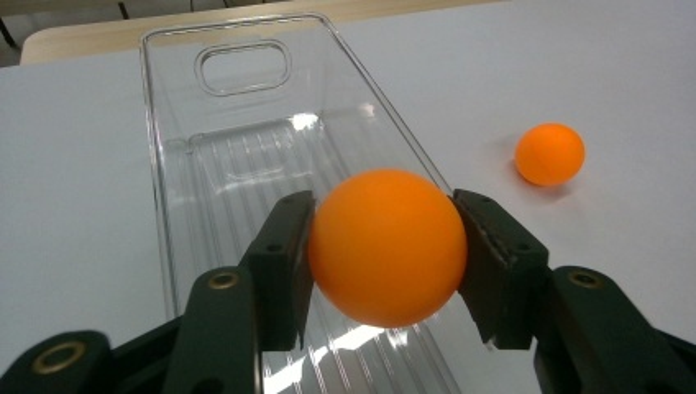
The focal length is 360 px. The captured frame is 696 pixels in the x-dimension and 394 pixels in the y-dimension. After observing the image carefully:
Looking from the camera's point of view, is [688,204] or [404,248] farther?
[688,204]

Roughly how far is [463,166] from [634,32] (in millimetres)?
313

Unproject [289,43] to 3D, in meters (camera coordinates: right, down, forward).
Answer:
(-0.035, -0.092, 0.213)

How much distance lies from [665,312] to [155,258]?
27.4 cm

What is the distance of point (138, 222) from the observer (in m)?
0.198

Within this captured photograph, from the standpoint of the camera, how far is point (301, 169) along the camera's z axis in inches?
9.00

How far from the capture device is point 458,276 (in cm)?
8.0

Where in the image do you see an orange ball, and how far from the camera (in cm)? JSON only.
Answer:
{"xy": [386, 247], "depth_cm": 7.0}

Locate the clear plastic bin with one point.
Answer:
(247, 140)

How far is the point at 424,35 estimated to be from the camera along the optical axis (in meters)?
0.340

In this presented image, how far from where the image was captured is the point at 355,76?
181 millimetres

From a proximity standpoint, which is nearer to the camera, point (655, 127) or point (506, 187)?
point (506, 187)

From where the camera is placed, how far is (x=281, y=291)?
0.072 m

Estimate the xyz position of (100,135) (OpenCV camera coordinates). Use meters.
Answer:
(-0.162, -0.041, 0.232)

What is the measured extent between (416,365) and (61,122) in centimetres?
26.7

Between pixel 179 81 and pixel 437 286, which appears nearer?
pixel 437 286

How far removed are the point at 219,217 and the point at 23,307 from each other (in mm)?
96

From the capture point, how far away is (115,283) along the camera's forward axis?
178mm

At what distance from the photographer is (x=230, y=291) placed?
6.4 cm
